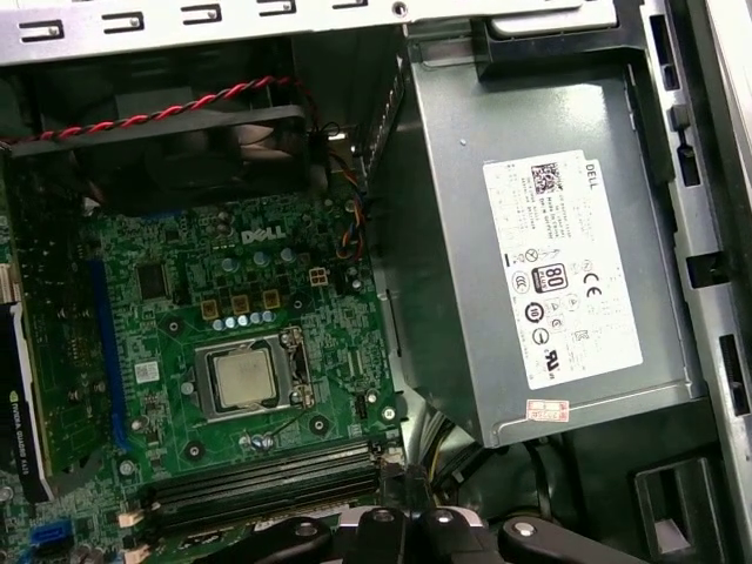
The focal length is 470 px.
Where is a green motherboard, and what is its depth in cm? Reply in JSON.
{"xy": [236, 351], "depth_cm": 27.6}
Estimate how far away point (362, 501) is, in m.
0.28
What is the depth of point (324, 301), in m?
0.29
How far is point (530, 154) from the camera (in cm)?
15.8
